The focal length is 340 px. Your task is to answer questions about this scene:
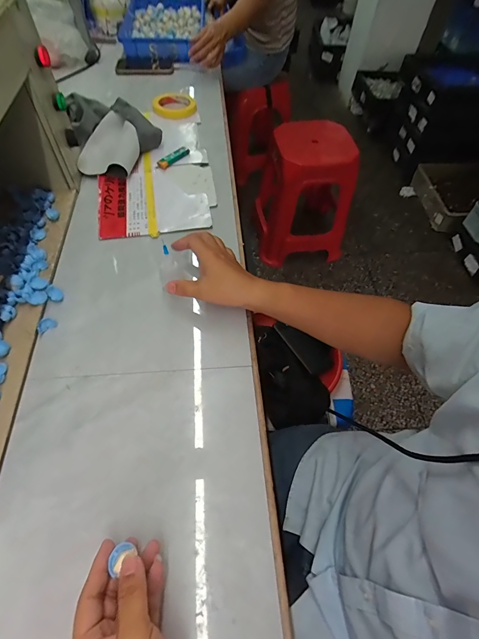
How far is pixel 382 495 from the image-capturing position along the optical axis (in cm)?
42.6

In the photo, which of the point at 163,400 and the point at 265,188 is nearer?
the point at 163,400

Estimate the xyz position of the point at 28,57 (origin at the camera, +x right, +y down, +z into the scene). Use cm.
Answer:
(-31.6, -39.0, 49.6)

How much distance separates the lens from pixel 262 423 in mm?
446

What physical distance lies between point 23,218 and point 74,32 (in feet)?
2.133

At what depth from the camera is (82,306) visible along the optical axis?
0.526m

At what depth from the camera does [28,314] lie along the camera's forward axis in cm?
49.3

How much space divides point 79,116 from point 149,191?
259 mm

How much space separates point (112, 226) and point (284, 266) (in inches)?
38.90

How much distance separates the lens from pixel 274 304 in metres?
0.478

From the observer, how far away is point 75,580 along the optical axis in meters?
0.352

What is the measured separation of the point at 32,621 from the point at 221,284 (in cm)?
41.4

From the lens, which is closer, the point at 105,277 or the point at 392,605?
the point at 392,605

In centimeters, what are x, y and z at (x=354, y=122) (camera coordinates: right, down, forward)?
(73.1, -125.3, 218.7)

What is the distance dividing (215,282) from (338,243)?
124.4 cm

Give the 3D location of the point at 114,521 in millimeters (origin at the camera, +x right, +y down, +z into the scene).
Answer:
(-140, 225, 379)

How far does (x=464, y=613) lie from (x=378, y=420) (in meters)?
0.978

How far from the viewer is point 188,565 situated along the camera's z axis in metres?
0.358

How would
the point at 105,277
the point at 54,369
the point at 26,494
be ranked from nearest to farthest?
1. the point at 26,494
2. the point at 54,369
3. the point at 105,277

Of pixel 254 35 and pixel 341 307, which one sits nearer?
pixel 341 307

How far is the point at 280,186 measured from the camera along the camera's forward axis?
1.291 meters

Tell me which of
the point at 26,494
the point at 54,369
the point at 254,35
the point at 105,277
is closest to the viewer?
the point at 26,494

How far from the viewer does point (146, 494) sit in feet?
1.289
